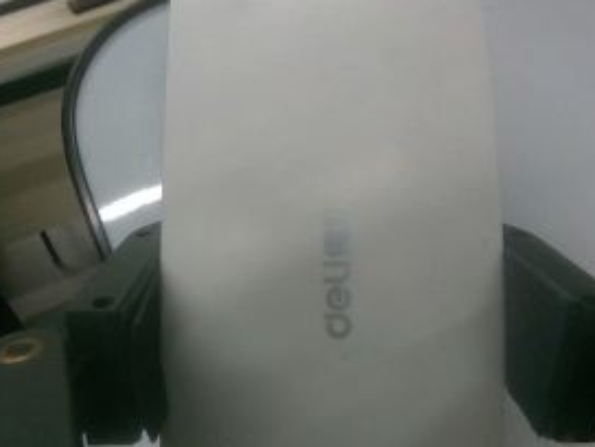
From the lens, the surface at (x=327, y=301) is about 81 mm away.
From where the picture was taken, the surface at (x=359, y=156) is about 83 mm away.
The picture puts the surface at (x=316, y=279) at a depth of 81 mm.
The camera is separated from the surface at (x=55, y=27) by 1156 mm.
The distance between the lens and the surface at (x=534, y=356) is 78 mm.
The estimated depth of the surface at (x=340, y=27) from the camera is 86 mm.
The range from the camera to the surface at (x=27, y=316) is 1578 mm.
